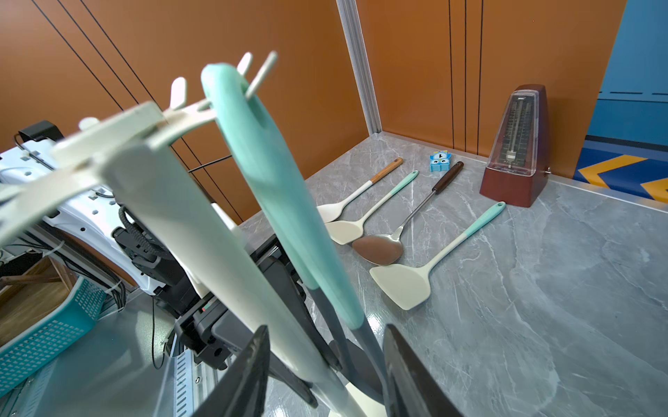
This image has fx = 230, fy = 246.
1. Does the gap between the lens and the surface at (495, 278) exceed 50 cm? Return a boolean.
false
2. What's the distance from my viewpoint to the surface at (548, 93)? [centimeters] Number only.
45.3
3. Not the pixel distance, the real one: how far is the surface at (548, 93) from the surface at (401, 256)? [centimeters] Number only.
41.0
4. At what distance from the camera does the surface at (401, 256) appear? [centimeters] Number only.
48.3
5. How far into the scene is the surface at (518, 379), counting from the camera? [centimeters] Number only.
29.4
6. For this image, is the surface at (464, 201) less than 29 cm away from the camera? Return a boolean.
false
